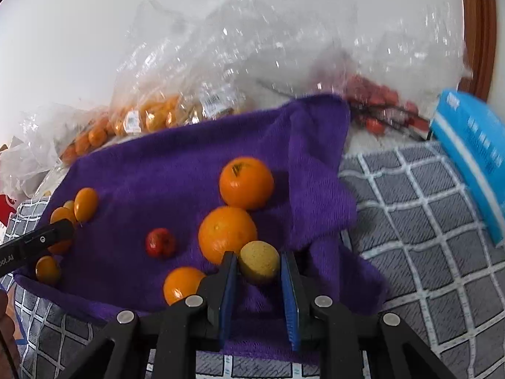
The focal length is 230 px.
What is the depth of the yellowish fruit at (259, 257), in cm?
12.0
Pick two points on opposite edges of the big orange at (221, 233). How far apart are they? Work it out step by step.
Physical size ≈ 3.9 cm
Endpoints: (200, 247), (250, 216)
Size in the image = √((250 − 200)² + (247 − 216)²) = 59 px
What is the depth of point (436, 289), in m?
0.108
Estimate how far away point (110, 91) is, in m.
0.364
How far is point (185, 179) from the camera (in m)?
0.226
